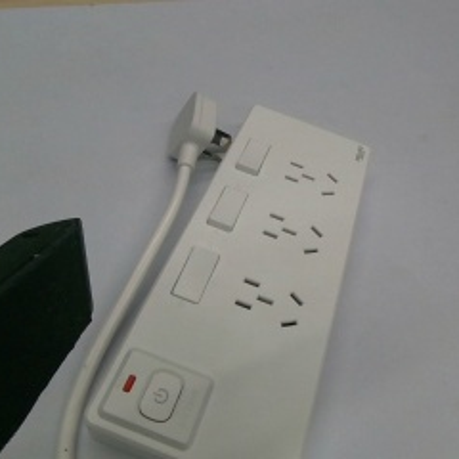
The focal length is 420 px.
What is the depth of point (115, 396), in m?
0.160
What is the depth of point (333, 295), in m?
0.206
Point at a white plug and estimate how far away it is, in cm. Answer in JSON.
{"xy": [194, 125], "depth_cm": 24.4}
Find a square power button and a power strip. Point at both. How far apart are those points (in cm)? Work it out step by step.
Square power button: pixel (157, 394), depth ≈ 16.2 cm
Power strip: pixel (259, 287), depth ≈ 20.0 cm
Gap in the image plane ≈ 5.4 cm
Depth gap = 20.0 − 16.2 = 3.8 cm
Total distance = √(gap in the image plane² + depth gap²) = √(5.4² + 3.8²) = 6.6 cm
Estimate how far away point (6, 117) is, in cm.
26.2
